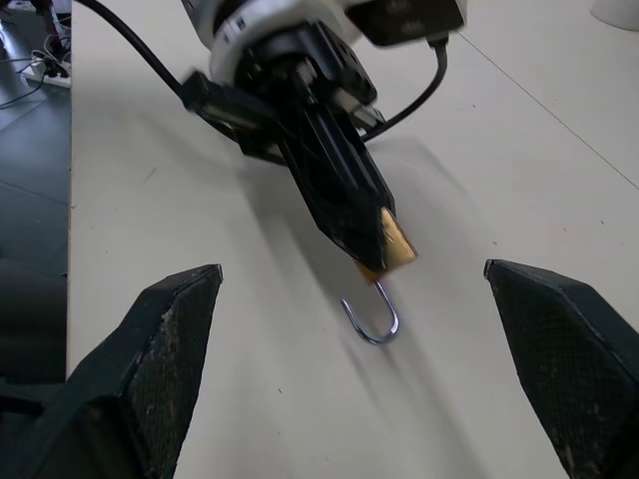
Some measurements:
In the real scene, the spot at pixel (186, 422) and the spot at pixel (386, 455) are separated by 11.5 centimeters, point to point.
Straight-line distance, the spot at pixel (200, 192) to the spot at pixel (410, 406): 16.7 centimeters.
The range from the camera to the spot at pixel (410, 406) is 17.8 centimeters.
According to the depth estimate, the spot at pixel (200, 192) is 24.1 centimeters from the camera.
